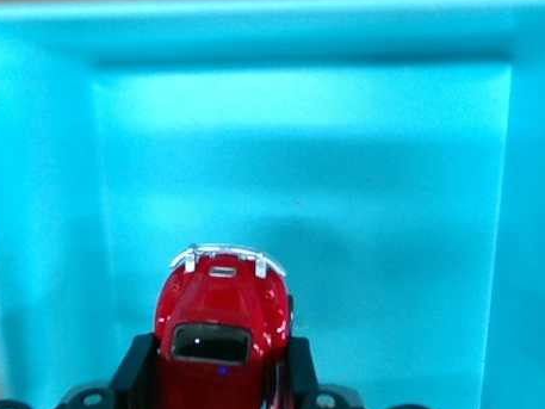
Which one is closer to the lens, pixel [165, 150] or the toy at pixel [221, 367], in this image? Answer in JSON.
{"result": "toy at pixel [221, 367]"}
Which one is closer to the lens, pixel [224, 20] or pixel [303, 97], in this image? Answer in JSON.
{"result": "pixel [224, 20]"}
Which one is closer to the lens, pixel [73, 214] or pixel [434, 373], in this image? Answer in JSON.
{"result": "pixel [73, 214]"}
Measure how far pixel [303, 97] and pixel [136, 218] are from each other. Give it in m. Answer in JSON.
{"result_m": 0.112}
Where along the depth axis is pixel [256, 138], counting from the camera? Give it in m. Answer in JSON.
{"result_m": 0.245}
